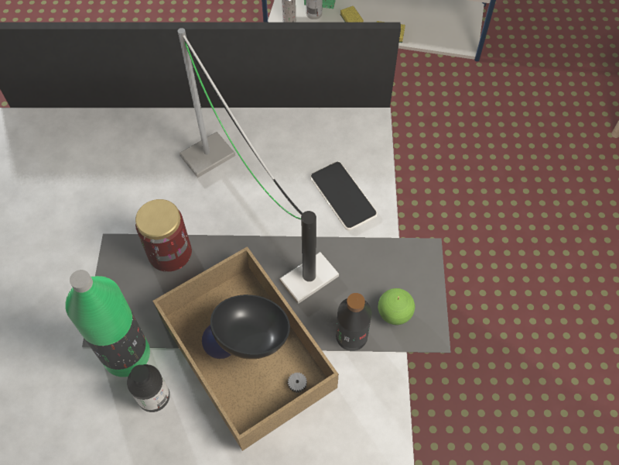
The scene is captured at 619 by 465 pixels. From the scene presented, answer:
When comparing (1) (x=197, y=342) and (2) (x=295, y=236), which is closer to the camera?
(1) (x=197, y=342)

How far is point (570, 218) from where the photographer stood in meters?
2.45

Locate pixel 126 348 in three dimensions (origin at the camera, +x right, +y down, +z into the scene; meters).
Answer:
(-0.309, 0.195, 1.238)

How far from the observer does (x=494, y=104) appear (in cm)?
269.7

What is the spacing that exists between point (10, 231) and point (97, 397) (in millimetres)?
413

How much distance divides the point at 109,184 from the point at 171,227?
11.46 inches

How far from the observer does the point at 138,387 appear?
3.994 ft

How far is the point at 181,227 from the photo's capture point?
4.424 ft

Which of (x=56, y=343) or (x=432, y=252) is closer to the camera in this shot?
(x=56, y=343)

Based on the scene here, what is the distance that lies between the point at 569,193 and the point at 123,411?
1767 mm

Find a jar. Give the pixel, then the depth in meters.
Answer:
(163, 235), 1.320 meters

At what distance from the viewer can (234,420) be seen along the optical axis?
1.29 metres

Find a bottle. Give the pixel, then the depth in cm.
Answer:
(148, 387), 122.0 cm

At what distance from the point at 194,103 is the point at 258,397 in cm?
57.0

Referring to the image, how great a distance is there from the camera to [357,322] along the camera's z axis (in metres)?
1.25

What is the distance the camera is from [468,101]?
2.70 meters

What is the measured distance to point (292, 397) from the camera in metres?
1.31

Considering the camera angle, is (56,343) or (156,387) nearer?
(156,387)

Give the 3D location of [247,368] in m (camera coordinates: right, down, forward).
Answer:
(-0.113, 0.247, 1.335)
